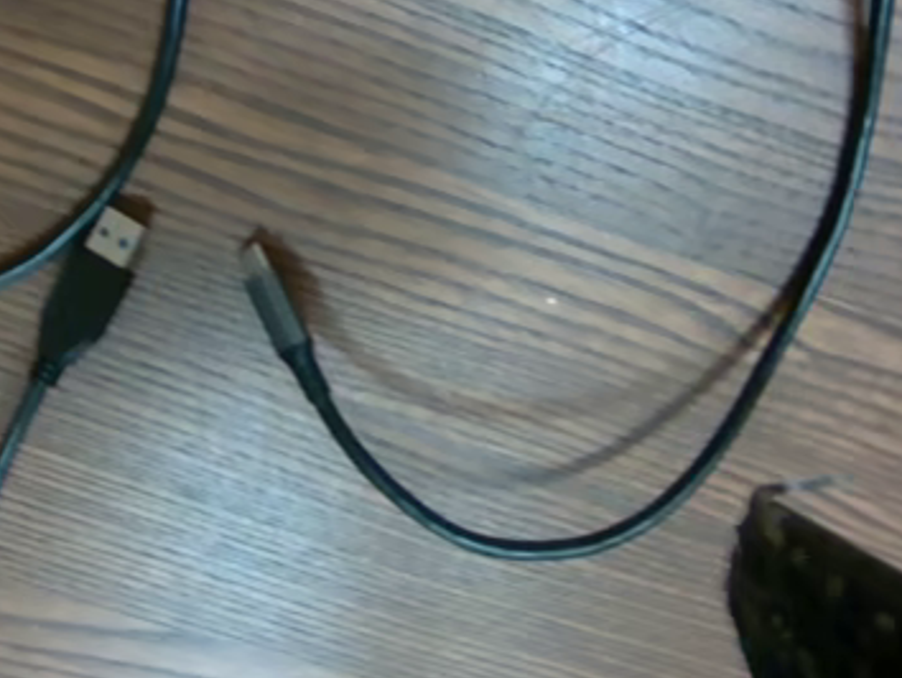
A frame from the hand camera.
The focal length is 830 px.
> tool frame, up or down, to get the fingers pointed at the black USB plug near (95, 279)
Down
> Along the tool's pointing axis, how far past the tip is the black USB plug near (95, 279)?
11.6 cm
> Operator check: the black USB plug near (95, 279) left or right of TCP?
Left
